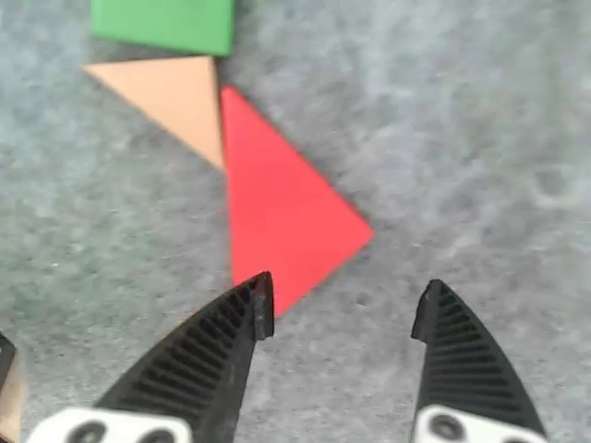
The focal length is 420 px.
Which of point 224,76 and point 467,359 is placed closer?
point 467,359

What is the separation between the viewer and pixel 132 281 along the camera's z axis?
5.86 inches

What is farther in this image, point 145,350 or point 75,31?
point 145,350

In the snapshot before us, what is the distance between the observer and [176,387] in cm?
8.3

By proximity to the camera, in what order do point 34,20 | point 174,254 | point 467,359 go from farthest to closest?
point 174,254 → point 34,20 → point 467,359

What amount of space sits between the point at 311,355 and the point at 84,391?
92 millimetres

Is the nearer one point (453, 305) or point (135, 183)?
point (453, 305)

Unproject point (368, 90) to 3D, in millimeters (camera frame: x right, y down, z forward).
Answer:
(20, -41, 130)

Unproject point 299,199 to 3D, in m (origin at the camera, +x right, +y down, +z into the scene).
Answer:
(-0.002, -0.007, 0.138)

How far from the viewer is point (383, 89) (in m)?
0.131

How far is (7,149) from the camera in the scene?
0.419 ft

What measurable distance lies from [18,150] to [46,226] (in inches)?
1.01

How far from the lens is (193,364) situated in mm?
89

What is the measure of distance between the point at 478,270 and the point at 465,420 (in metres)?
0.098

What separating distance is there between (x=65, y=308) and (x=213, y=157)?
80mm

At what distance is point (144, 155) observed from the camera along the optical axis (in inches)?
5.21

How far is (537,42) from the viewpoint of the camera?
0.128 metres

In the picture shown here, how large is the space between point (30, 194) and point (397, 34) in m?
0.125

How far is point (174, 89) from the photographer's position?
117 millimetres

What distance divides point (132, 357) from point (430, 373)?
121 millimetres

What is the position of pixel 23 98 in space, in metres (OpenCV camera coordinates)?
(-0.083, -0.036, 0.122)

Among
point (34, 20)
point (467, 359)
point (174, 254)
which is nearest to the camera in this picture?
point (467, 359)

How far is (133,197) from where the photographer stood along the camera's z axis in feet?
0.451
